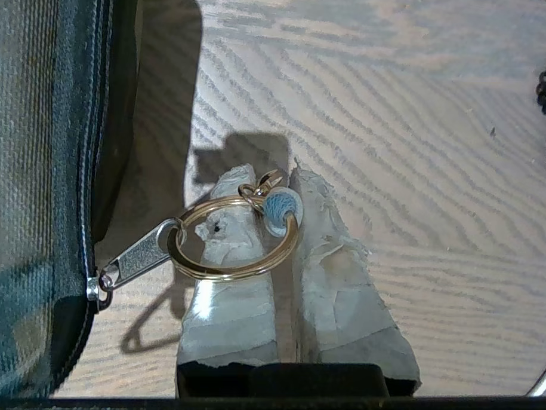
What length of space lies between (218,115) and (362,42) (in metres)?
0.120

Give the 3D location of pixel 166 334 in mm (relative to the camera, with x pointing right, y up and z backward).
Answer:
(-78, -94, -273)

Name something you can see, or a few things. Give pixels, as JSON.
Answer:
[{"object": "gold ring", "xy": [233, 236]}]

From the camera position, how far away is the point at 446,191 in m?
0.319

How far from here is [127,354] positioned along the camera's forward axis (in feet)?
0.878

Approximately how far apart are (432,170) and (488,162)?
5.0cm

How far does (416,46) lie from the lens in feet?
0.976

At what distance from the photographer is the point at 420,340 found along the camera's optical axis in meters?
0.330

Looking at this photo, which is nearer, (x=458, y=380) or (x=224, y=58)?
(x=224, y=58)

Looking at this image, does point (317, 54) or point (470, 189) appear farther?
point (470, 189)

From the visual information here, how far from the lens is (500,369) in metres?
0.356

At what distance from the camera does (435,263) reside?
32.3cm

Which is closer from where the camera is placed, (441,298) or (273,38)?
(273,38)

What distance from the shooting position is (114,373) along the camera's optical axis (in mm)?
267

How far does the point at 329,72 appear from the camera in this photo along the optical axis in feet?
0.921

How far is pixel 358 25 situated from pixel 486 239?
201mm

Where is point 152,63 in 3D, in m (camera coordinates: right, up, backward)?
(-0.080, 0.094, -0.246)

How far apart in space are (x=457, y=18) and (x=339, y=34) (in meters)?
0.099
